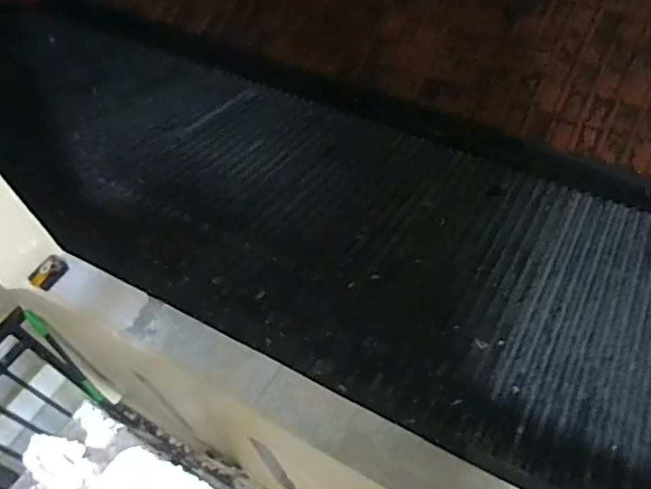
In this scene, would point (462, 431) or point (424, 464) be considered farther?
point (462, 431)

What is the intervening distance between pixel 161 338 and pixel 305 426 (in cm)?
47.9

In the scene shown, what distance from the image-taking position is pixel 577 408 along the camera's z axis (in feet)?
8.422

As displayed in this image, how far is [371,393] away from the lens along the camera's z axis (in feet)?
8.312

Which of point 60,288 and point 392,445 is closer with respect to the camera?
point 392,445

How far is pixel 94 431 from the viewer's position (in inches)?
22.78

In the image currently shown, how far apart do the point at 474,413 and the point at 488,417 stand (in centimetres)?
6.3

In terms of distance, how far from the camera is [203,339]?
4.918 feet

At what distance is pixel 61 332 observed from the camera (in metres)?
2.209

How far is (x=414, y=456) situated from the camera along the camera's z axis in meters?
1.286

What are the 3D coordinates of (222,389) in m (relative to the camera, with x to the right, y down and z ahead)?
(-0.275, 0.390, 1.521)

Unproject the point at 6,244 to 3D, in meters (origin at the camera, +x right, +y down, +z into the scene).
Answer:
(-0.895, -0.002, 1.619)

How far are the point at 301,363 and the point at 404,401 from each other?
2.027ft

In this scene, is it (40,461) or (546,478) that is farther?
(546,478)

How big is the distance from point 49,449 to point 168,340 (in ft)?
3.357

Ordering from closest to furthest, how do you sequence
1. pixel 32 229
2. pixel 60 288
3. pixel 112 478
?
pixel 112 478 → pixel 32 229 → pixel 60 288

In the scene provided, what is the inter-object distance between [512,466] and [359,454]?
1.414 metres

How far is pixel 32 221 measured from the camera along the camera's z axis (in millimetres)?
1650

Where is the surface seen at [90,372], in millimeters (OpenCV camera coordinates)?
(-990, 540, 2430)

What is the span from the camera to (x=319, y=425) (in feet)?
4.491

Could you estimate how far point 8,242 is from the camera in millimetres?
1620

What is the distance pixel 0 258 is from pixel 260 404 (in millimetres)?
862

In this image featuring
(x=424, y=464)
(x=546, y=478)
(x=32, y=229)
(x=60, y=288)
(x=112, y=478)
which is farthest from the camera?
(x=546, y=478)
